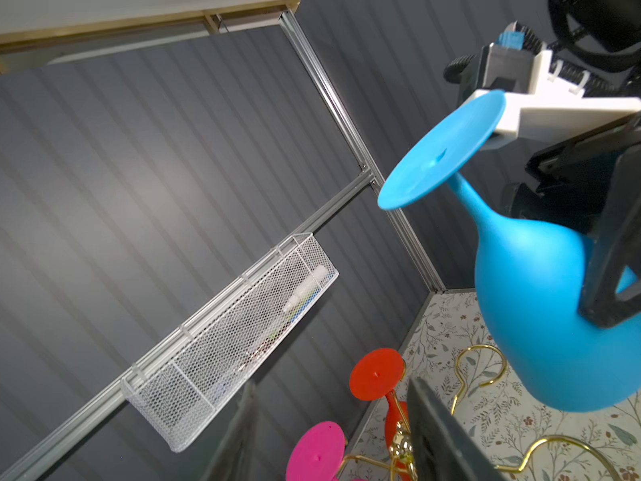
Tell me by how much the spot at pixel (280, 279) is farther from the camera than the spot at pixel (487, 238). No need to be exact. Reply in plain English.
The extra depth of the spot at pixel (280, 279) over the spot at pixel (487, 238) is 15 inches.

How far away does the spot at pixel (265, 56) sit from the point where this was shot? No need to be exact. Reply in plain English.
The spot at pixel (265, 56) has a depth from the camera of 29 inches.

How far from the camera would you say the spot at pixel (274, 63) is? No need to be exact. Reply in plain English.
The estimated depth of the spot at pixel (274, 63) from the camera is 30 inches.

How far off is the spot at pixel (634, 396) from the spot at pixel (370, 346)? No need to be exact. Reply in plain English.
Going straight from the spot at pixel (370, 346) to the spot at pixel (634, 396) covers 20 inches.

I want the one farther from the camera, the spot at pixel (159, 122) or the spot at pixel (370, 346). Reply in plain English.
In terms of distance to the camera, between the spot at pixel (159, 122) and the spot at pixel (370, 346) the larger belongs to the spot at pixel (370, 346).

